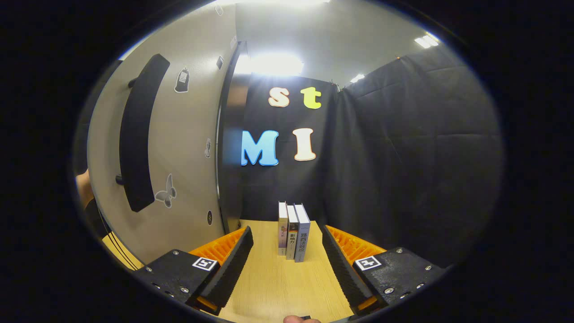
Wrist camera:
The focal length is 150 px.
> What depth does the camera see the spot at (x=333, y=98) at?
1166mm.
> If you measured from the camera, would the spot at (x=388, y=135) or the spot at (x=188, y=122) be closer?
The spot at (x=188, y=122).
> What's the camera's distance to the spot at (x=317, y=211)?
980mm.
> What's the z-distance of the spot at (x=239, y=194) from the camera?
639mm.
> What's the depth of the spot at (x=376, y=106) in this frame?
746mm.
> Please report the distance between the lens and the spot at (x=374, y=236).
602mm.
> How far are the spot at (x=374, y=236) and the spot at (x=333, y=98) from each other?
1302mm.
